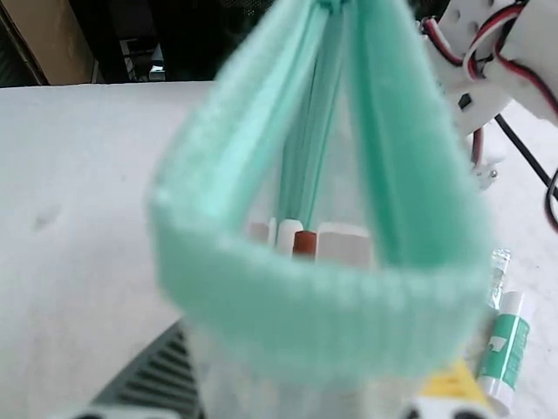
Give the depth of point 516,296 relative to the camera.
[1] 10.0cm
[2] 46.0cm
[3] 16.7cm
[4] 27.7cm
4
Which is the far one, point 546,356 or point 555,265?
[1] point 555,265
[2] point 546,356
1
Order point 504,381 and point 515,297 by distance to the camera: which is closest?
[1] point 504,381
[2] point 515,297
1
Please report the distance between the lens and point 536,278.
[1] 29.2cm
[2] 60.1cm
1
